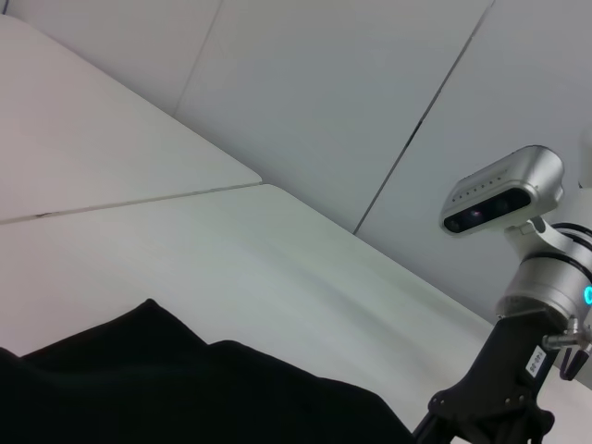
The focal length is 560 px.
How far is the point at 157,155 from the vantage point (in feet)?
2.515

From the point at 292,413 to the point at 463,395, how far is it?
0.121 m

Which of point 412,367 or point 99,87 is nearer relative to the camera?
point 412,367

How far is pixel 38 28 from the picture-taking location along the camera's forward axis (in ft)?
3.391

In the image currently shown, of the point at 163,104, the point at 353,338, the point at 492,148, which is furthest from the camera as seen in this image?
the point at 163,104

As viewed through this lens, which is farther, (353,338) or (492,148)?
(492,148)

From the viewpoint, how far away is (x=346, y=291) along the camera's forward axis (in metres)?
0.673

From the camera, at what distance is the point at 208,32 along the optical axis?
94.6 cm

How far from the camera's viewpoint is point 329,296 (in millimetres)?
638

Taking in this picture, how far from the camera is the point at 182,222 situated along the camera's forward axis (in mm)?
620

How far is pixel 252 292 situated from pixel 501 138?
1.526 ft

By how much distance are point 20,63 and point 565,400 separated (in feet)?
2.820

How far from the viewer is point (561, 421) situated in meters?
0.639

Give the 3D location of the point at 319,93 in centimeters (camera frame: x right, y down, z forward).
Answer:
(4.8, -20.9, 89.5)

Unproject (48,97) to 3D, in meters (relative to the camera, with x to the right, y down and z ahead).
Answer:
(-0.317, -0.169, 0.749)

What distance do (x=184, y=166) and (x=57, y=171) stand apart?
0.224 meters

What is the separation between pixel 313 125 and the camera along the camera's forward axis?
2.977ft
